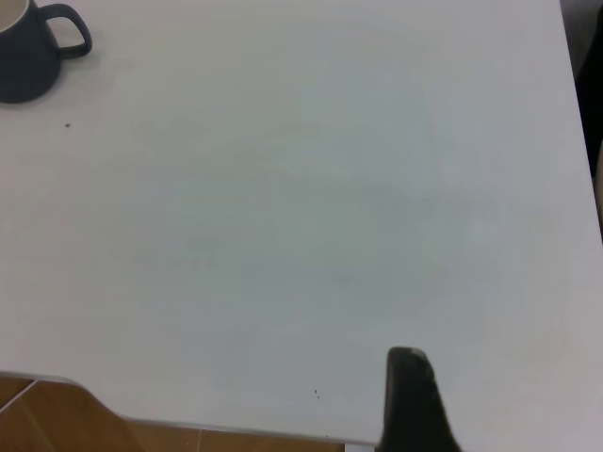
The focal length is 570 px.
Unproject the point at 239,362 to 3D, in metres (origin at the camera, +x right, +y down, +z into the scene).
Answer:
(-0.047, 0.109, 0.478)

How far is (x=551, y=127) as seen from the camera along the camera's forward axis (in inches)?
23.42

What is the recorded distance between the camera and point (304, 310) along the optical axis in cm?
49.9

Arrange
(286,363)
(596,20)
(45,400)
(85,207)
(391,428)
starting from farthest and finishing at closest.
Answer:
(45,400) → (596,20) → (85,207) → (286,363) → (391,428)

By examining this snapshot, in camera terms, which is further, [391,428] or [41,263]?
[41,263]

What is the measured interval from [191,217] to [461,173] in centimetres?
26.6

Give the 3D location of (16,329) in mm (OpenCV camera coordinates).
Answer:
(-235, 83, 486)

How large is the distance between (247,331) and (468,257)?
0.695 feet

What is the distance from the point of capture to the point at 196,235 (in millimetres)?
529

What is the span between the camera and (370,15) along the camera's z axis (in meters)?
0.662

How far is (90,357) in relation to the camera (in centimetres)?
47.6

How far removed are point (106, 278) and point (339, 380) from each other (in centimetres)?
22.2

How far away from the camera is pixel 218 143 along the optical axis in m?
0.576

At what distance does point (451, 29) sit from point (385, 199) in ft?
0.787

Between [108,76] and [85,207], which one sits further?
[108,76]

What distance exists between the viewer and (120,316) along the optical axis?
0.493 metres

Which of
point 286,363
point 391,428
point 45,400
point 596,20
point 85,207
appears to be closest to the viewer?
point 391,428

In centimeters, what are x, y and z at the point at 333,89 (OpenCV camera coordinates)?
(3.9, -15.0, 61.2)

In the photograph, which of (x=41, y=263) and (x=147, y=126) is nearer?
(x=41, y=263)

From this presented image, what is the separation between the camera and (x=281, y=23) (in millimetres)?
654

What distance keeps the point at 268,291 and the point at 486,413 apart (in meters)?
0.204

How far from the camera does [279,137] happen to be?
58.2 centimetres

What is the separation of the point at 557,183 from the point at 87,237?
450mm
